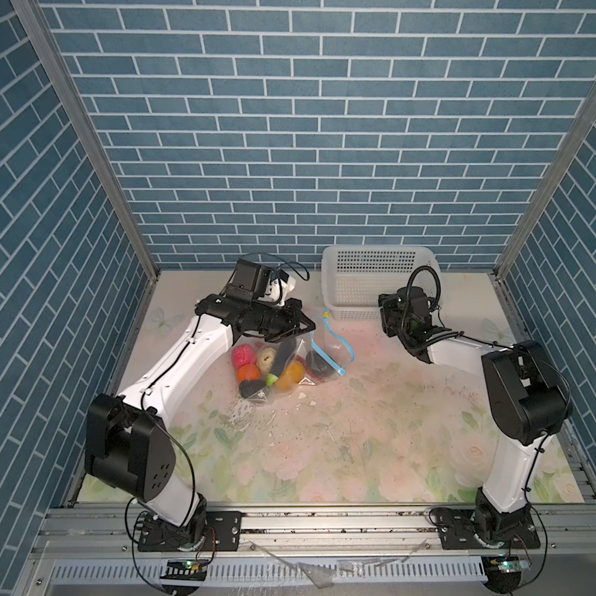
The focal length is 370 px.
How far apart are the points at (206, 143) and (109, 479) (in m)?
0.785
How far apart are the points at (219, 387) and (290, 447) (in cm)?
24.8
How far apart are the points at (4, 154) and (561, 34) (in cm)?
111.9
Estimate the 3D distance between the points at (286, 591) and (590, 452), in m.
0.771
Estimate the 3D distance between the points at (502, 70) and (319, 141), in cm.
43.2
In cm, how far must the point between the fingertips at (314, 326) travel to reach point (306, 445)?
29.5
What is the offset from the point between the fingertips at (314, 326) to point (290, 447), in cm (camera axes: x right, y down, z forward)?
-5.5, 29.0, 5.7
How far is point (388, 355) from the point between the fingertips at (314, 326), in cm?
32.1
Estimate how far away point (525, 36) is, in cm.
75.5
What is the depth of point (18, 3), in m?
0.689
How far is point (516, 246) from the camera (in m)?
1.183
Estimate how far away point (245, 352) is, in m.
0.958
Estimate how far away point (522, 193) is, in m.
1.054
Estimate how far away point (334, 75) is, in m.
0.809
